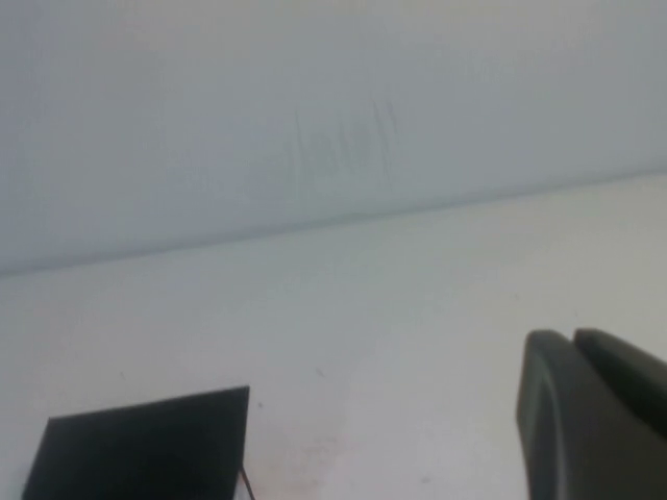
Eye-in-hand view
<question>distance camera pixel (231, 356)
In meters, please. Roughly is fine.</question>
<answer>0.62 m</answer>
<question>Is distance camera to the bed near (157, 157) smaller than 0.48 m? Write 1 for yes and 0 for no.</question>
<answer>not in this picture</answer>
<question>Find the distance between the pale wall near (314, 104) and the camera. In meters, please. Roughly is fine.</question>
<answer>0.72 m</answer>
